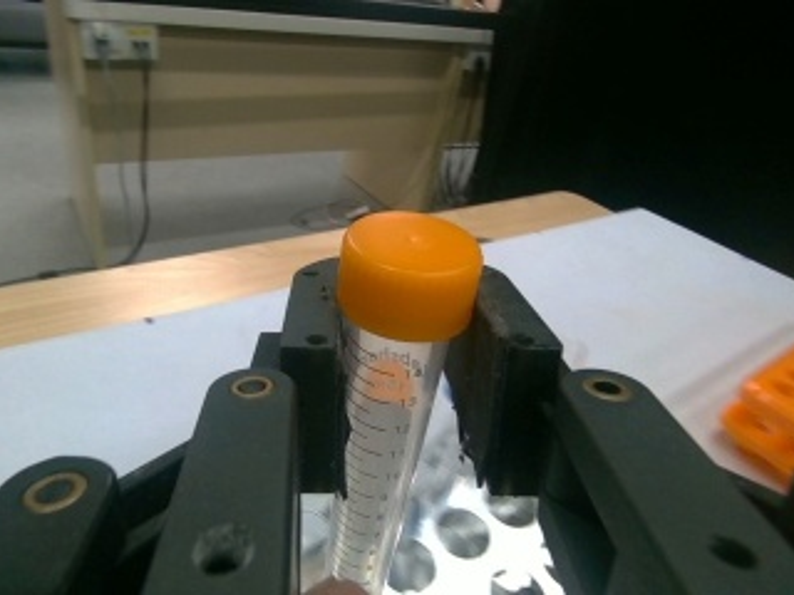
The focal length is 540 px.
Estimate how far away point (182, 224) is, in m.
1.88
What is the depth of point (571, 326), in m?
0.42
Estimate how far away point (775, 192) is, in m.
1.02
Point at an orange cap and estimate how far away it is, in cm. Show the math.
Position in the image: (410, 256)
Edges: (341, 263), (475, 290)
Size in the image = √((475 - 341)² + (290 - 263)²) = 137 px
Actual size ≈ 2.3 cm
Distance from the camera = focal length · actual size / size in the image = 540 · 2.3 / 137 = 9.1 cm
